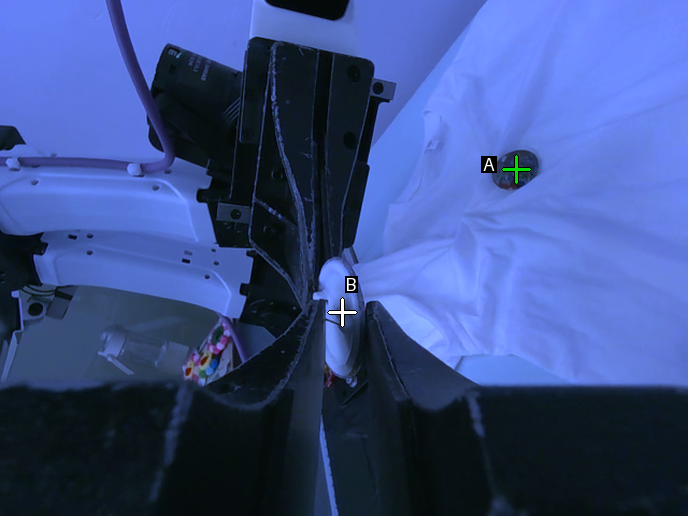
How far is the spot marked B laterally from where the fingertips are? 0.1 centimeters to the left
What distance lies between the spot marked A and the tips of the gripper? approximately 31.6 centimeters
